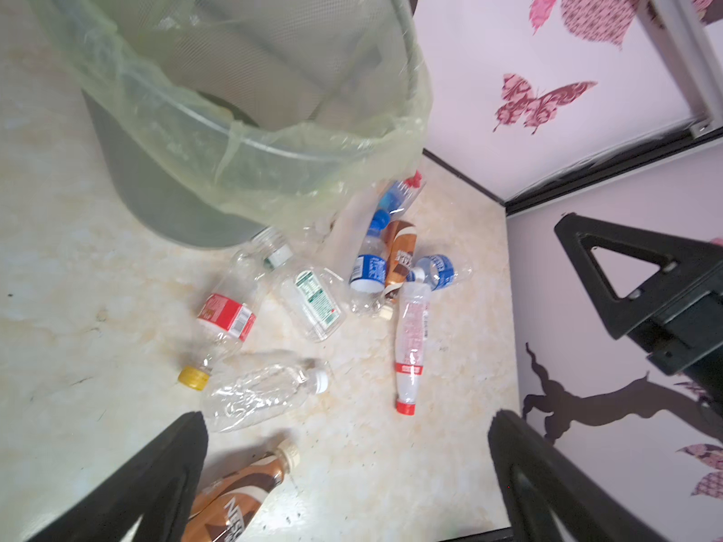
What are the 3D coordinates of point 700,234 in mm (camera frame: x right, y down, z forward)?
(652, -67, 618)

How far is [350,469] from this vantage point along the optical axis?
460 millimetres

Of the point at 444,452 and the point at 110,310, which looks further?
the point at 444,452

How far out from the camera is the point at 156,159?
14.7 centimetres

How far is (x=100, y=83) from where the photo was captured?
0.131m

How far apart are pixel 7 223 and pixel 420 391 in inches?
23.52

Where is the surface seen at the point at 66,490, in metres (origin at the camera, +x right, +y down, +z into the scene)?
(-0.282, 0.195, 0.282)

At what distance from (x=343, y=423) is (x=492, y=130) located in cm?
67.1

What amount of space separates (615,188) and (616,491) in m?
0.605

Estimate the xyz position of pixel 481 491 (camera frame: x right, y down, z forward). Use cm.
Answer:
(22.8, 39.2, 61.0)

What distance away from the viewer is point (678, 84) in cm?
57.8

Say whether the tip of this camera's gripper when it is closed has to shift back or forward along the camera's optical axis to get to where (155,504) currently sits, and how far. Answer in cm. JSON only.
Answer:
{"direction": "back", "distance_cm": 1.8}

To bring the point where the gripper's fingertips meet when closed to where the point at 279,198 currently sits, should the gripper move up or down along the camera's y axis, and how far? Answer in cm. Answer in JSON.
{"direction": "up", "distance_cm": 8.5}

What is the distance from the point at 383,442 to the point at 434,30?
25.98 inches

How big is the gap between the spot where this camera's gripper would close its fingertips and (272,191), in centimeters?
11.7

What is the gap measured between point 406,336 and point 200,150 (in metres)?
0.439

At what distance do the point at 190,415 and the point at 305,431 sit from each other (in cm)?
38.3

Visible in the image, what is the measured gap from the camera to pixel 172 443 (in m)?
0.079

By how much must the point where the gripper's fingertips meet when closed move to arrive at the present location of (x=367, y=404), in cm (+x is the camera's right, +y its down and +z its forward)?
(1.4, 15.2, 40.1)

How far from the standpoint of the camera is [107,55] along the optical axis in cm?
12.3

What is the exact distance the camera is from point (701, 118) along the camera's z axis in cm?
62.6

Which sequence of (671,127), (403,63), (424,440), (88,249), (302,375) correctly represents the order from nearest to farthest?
(403,63) → (88,249) → (302,375) → (424,440) → (671,127)

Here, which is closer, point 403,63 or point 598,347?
point 403,63

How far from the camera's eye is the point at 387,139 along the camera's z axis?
199mm

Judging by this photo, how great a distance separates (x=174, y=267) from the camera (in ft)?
1.213

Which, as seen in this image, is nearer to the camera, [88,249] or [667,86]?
[88,249]

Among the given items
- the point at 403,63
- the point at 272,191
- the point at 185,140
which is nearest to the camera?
the point at 185,140
